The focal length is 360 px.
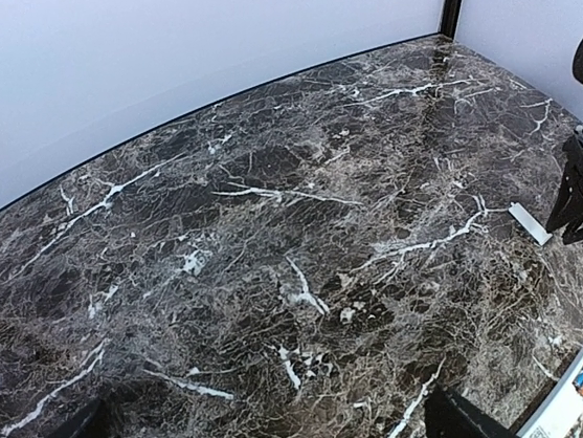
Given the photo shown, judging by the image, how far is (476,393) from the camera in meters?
0.261

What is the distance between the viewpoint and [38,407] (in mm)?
249

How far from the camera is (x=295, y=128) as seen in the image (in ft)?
1.575

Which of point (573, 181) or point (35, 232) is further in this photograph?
point (35, 232)

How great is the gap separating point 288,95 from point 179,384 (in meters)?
0.430

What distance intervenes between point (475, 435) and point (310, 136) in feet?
1.425

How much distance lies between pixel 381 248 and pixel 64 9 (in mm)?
469

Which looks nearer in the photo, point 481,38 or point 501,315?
point 501,315

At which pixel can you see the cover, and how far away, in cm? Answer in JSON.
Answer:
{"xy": [530, 223], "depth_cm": 37.1}

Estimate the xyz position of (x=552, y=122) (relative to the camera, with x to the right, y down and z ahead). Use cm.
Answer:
(46.2, -17.0, 50.4)

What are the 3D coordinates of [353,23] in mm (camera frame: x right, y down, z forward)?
(121, -366, 603)

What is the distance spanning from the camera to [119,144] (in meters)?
0.495

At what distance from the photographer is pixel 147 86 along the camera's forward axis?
1.542 ft

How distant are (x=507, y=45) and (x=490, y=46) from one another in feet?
0.153

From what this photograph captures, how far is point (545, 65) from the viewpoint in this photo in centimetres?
58.8

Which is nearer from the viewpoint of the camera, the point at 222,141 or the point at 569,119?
the point at 222,141

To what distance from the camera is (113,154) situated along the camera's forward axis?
463 millimetres

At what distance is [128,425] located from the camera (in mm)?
248
